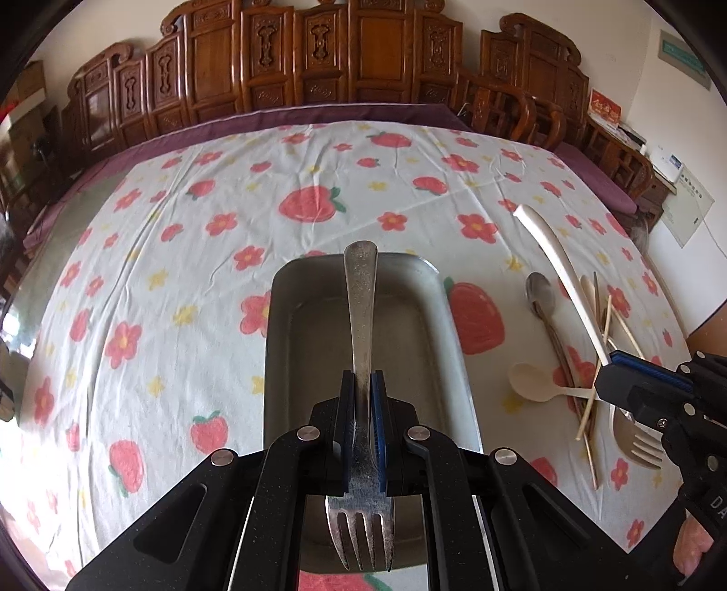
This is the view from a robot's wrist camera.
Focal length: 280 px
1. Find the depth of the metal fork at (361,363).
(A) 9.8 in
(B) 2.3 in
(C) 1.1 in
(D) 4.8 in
(D) 4.8 in
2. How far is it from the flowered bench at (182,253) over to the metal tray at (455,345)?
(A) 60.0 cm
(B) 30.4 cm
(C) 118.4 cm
(B) 30.4 cm
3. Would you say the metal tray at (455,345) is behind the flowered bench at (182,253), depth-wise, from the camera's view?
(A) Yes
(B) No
(B) No
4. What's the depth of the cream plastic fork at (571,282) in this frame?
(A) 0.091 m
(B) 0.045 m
(A) 0.091 m
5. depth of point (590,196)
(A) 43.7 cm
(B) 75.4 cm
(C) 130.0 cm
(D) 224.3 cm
(A) 43.7 cm
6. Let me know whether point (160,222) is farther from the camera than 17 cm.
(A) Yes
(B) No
(A) Yes
